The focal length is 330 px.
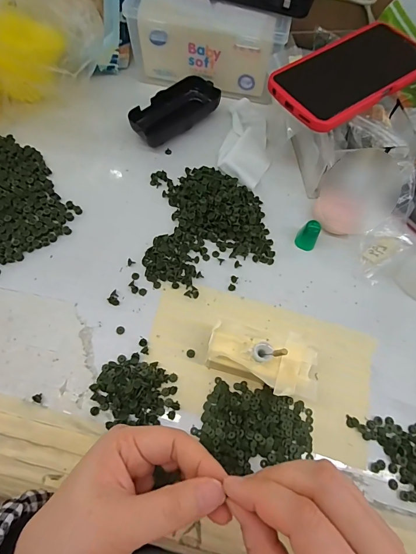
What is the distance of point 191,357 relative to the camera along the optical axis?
0.292 m

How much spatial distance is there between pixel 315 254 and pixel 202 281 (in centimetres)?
11.8

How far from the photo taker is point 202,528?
241mm

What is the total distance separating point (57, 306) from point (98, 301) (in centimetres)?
3.7

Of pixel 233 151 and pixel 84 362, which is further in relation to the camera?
pixel 233 151

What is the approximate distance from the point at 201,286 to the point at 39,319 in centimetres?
14.9

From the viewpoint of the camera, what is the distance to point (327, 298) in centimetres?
31.9

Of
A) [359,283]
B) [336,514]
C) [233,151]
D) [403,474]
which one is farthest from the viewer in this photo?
[233,151]

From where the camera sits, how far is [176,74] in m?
0.412

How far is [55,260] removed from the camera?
0.325 metres

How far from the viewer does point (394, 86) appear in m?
0.327

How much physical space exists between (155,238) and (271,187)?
142 mm

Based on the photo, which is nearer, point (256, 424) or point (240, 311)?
point (256, 424)

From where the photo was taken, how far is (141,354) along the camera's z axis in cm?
28.9

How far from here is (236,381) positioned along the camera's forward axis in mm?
285

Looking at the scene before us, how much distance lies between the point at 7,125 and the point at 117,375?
316 mm

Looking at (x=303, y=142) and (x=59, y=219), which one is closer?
(x=59, y=219)

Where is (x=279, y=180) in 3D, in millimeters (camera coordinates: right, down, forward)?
(81, -109, 375)

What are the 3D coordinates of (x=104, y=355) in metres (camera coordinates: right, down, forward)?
(-0.089, 0.068, 0.287)

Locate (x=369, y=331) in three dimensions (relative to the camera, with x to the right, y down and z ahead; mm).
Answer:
(149, 51, 308)

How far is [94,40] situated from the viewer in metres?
0.357

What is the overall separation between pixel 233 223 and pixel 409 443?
0.784 ft

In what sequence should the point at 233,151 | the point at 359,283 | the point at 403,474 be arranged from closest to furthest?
1. the point at 403,474
2. the point at 359,283
3. the point at 233,151
